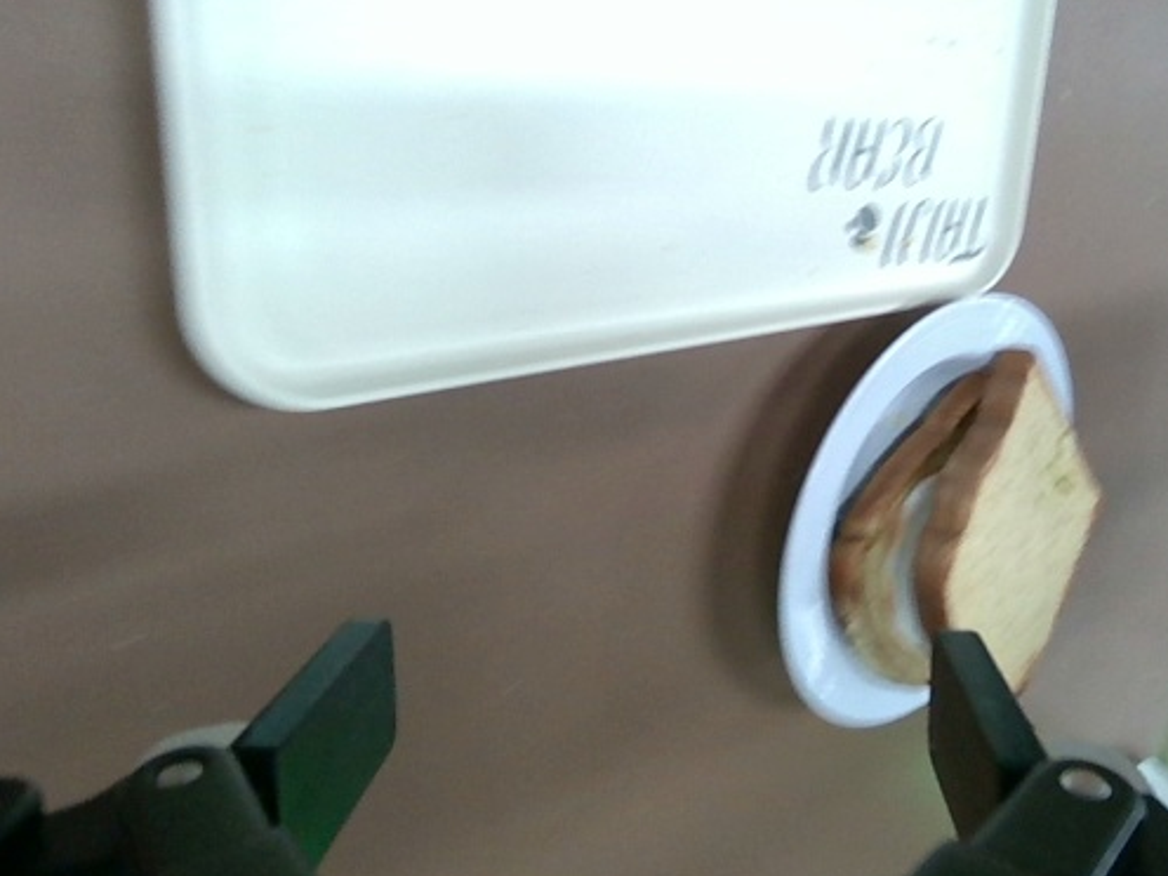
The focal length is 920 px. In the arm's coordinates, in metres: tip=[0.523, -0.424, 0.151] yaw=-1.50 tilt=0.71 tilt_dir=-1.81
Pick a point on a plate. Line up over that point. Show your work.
Plate: at (813, 571)
Going straight down, the gripper lands at: (361, 428)
Gap right in the picture ≈ 0.169 m
Gap up in the picture ≈ -0.103 m
Picture right, in the arm's axes = (cos(yaw), sin(yaw)) = (cos(-1.50), sin(-1.50)) = (0.071, -0.997)
Picture up, in the arm's axes = (-sin(yaw), cos(yaw)) = (0.997, 0.071)
Move = gap right × picture right + gap up × picture up = 0.169 × (0.071, -0.997) + (-0.103) × (0.997, 0.071) = (-0.091, -0.176) m
Target = tip + move = (0.523, -0.424) + (-0.091, -0.176) = (0.432, -0.600) m
Length of the move = √((-0.091)² + (-0.176)²) = 0.198 m
Already lined up (within 0.02 m)? 0.198 ≥ 0.02, so no
